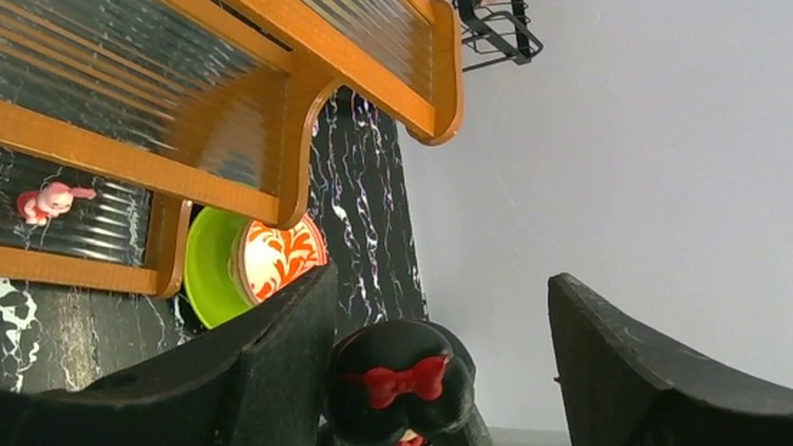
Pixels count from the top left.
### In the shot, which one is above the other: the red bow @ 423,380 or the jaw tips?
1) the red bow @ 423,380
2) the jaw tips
2

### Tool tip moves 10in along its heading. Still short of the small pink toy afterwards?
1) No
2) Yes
1

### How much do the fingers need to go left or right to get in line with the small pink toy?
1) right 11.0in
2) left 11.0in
2

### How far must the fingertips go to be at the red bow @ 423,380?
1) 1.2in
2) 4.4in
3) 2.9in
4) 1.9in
1

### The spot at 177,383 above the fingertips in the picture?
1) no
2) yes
1

